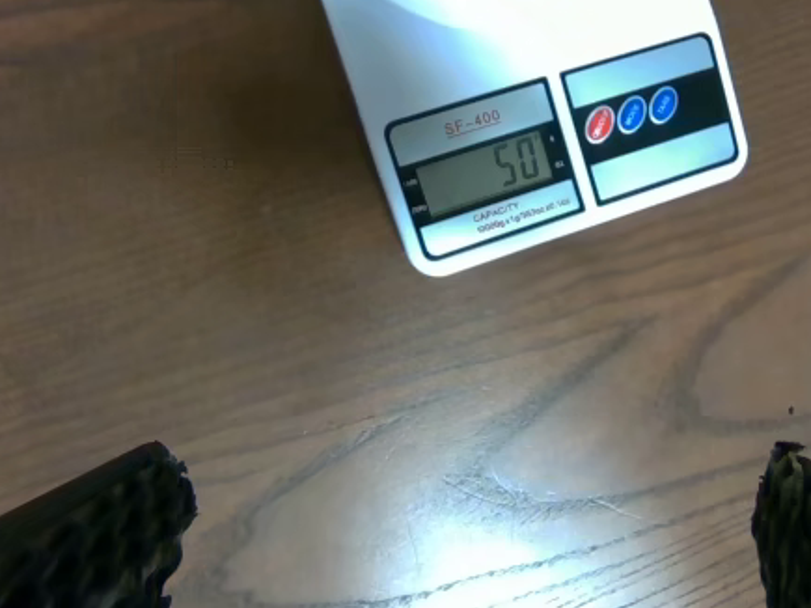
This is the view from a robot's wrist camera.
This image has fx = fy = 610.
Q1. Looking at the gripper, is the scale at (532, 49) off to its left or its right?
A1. Right.

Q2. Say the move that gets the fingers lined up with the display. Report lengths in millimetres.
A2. 10mm to the right and 5mm up.

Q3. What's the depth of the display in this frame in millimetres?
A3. Approximately 239mm.

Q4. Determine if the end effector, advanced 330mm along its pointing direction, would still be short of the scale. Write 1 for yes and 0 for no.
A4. 0

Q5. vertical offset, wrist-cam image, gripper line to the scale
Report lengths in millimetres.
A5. 47mm up.

